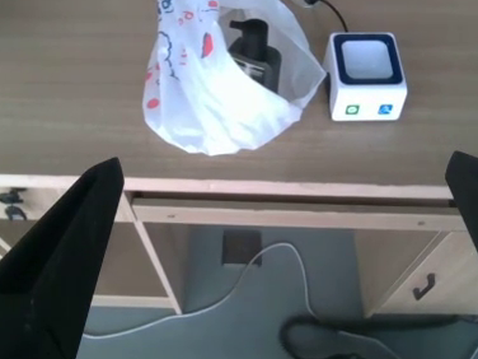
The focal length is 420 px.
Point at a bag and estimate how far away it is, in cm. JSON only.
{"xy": [214, 113], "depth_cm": 48.3}
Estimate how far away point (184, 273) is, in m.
1.129
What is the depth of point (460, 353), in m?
1.078
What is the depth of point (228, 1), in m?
0.620
